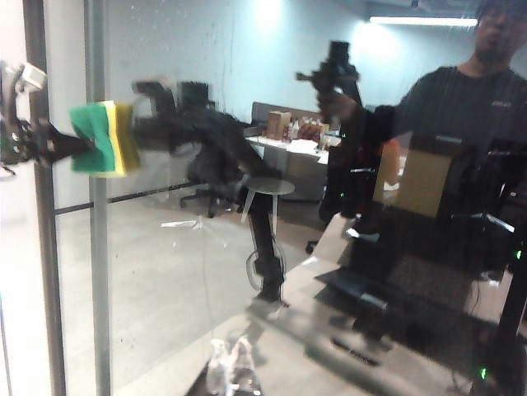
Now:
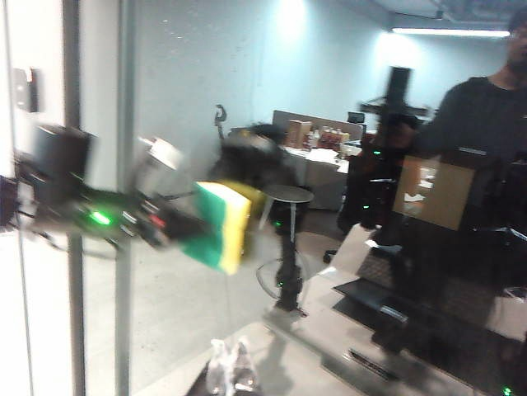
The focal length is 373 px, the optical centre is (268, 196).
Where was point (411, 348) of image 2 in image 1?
[391, 334]
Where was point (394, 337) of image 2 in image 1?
[375, 323]
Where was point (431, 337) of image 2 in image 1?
[411, 323]
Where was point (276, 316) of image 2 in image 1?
[258, 307]
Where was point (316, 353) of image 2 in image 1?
[299, 343]
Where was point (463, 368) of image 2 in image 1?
[442, 351]
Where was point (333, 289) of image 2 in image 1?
[315, 278]
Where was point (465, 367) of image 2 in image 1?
[444, 350]
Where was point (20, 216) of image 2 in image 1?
moved
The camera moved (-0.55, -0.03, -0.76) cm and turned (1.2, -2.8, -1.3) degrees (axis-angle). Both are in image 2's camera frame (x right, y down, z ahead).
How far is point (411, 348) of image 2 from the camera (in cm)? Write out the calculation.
In image 1: (391, 334)
Lens distortion: small
Without the rotation = (391, 334) rotated by (-1.2, 2.8, 1.3) degrees = (409, 349)
Shift in x = 409 - 411 = -2 px, too small to triangulate
Depth by eye ≈ 107.0 cm
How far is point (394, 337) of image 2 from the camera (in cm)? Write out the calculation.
In image 1: (375, 323)
Lens distortion: small
Without the rotation = (375, 323) rotated by (-1.2, 2.8, 1.3) degrees = (393, 336)
Shift in x = 393 - 394 = -1 px, too small to triangulate
Depth by eye ≈ 107.0 cm
